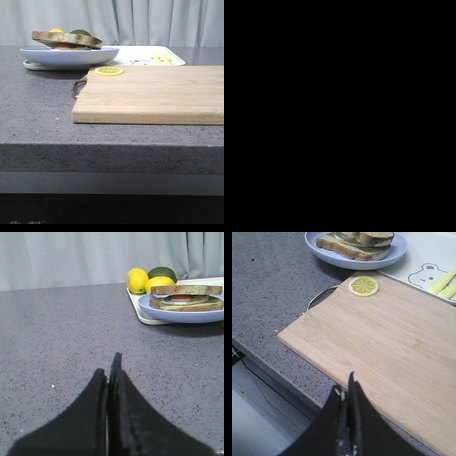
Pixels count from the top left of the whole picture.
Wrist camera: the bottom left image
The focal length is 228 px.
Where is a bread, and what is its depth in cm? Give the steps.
Location: (186, 290)
Endpoints: (151, 289), (222, 289)
Span in the image = 222 - 151 = 71 px
Physical span ≈ 14.0 cm
Depth = focal length * physical span / span in the image = 228 * 14.0 / 71 = 45.0 cm
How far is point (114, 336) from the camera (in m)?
0.463
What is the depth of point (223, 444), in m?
0.243
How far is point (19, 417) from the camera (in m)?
0.292
